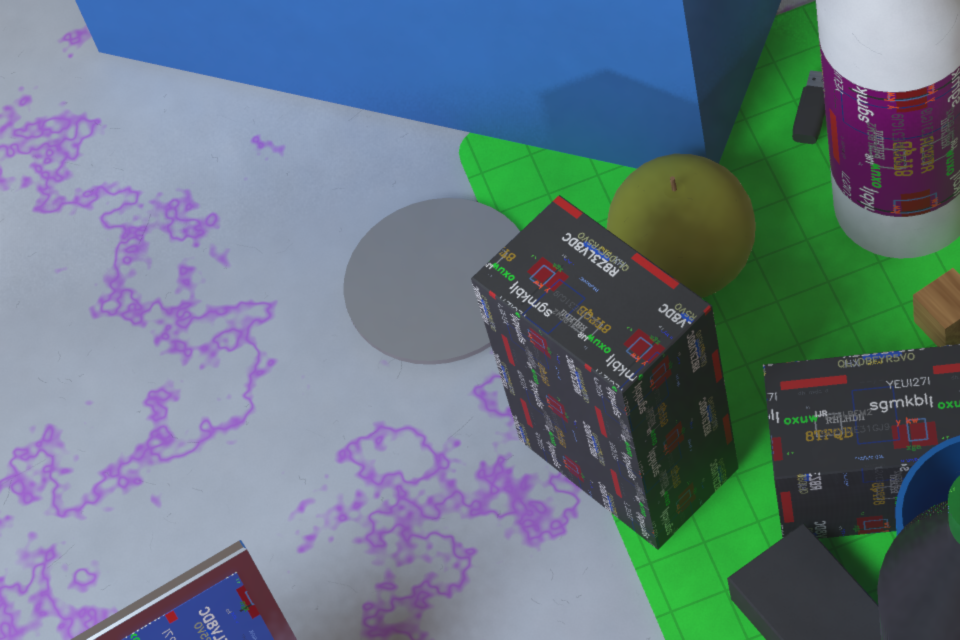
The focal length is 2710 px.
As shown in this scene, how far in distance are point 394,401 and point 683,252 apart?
178 millimetres

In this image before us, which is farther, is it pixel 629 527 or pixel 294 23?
pixel 294 23

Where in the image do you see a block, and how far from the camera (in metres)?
[940, 309], 1.388 metres

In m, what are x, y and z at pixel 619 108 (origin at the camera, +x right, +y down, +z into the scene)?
(0.075, -0.113, 1.450)

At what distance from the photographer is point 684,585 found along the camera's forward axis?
1359 millimetres

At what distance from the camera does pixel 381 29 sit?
1.47m

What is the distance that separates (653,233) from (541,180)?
0.413ft

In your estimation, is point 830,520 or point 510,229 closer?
point 830,520

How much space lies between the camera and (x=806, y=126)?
1481mm

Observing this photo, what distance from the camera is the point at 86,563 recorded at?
1.42 meters

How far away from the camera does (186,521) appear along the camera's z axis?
56.19 inches

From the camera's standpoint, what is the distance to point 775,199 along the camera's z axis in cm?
147.1

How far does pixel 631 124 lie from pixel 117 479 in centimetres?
33.5

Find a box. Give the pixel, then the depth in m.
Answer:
(609, 369), 1.243 m

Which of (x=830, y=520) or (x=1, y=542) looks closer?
(x=830, y=520)

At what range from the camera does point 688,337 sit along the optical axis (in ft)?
4.12

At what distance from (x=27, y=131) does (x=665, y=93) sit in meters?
0.40

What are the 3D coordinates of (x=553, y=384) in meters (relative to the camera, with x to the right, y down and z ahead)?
(0.035, 0.031, 1.304)

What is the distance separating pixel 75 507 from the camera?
1.44 metres
